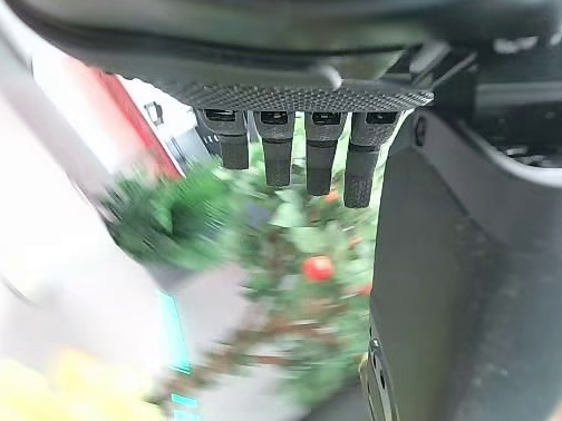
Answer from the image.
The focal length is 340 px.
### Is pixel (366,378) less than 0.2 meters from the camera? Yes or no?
yes

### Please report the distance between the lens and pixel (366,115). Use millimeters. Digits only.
111

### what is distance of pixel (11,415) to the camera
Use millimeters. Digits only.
134

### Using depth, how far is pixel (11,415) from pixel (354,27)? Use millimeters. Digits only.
179

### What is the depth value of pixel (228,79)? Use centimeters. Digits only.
6.2

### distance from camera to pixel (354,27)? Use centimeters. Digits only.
4.7

